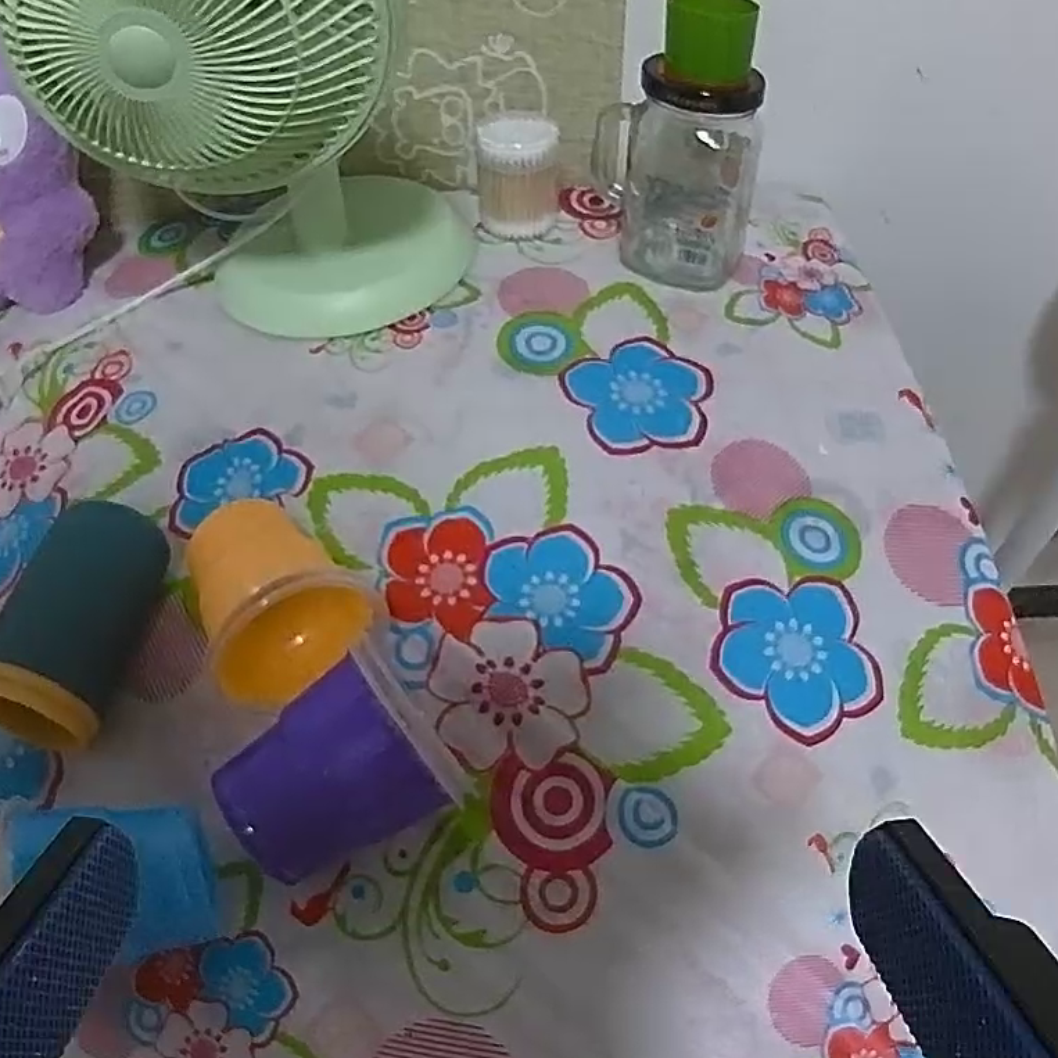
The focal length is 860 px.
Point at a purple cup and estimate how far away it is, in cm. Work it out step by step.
Location: (343, 770)
Edges: (278, 716), (380, 842)
Apparent size = sqrt((380 - 278)^2 + (842 - 716)^2) = 162 px
Real size: about 5.8 cm
Distance = focal length * real size / apparent size = 860 * 5.8 / 162 = 30.8 cm
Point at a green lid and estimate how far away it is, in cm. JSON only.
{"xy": [712, 25], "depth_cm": 37.6}
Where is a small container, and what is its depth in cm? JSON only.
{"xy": [519, 150], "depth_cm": 49.6}
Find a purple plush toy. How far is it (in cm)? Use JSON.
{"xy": [11, 207], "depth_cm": 47.3}
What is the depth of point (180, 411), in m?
0.470
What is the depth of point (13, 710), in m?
0.349
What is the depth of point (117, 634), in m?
0.345
